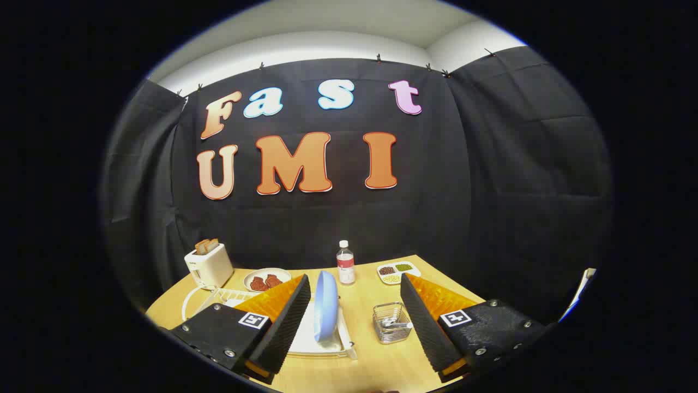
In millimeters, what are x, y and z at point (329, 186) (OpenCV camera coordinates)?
(-105, -87, 763)

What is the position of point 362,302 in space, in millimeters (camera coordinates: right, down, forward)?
(26, 344, 468)

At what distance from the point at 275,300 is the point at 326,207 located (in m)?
0.686

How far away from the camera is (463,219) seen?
2.786ft

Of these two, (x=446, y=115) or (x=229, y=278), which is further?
(x=446, y=115)

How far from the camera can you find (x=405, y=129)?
2.585ft

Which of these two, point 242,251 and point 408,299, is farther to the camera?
point 242,251

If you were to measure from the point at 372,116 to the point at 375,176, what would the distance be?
337 millimetres

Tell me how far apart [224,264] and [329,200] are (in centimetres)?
56.2

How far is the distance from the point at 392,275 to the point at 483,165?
77.6cm

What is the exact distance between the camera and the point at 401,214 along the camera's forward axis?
82.6 centimetres

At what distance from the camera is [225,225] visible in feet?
2.336

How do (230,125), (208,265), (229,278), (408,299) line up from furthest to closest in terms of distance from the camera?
(230,125) → (229,278) → (208,265) → (408,299)

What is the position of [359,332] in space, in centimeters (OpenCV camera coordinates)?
(1.4, 35.8, 32.3)

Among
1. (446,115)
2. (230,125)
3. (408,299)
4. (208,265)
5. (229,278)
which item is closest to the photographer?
(408,299)

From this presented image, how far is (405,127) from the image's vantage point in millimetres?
787

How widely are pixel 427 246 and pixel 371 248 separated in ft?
0.997

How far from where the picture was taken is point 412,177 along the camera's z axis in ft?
2.677

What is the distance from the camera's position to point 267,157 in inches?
27.82

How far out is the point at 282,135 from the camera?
0.705m

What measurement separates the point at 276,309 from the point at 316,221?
702mm

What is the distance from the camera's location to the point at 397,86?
0.757 meters

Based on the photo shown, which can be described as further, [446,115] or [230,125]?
[446,115]
